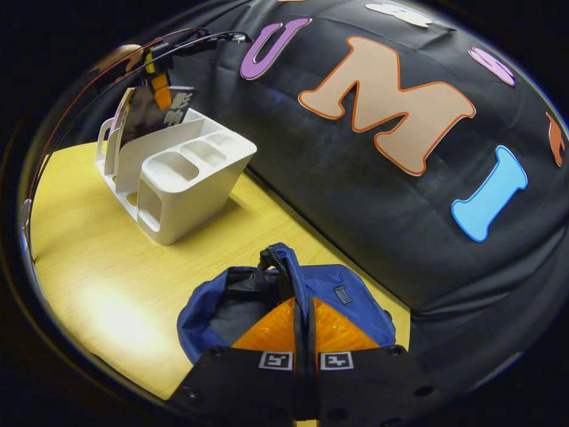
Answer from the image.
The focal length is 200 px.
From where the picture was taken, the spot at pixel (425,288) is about 43 centimeters away.
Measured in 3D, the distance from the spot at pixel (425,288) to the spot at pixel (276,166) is 64 centimeters.
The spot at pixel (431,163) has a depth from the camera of 32 centimeters.
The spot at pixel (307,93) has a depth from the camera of 39 centimeters.
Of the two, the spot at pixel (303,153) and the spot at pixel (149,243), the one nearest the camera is the spot at pixel (149,243).
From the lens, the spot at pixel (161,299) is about 23 centimeters away.
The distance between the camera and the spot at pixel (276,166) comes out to 54 centimeters.
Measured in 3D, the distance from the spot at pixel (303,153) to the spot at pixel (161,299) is 49 centimeters.
